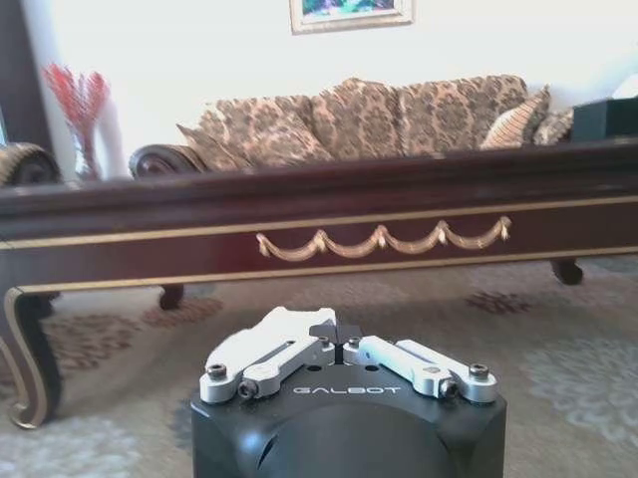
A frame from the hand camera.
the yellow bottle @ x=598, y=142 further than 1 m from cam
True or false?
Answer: no yellow bottle visible
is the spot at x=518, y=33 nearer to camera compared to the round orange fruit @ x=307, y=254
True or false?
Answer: not found
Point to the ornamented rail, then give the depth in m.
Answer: x=380, y=241, 0.71 m
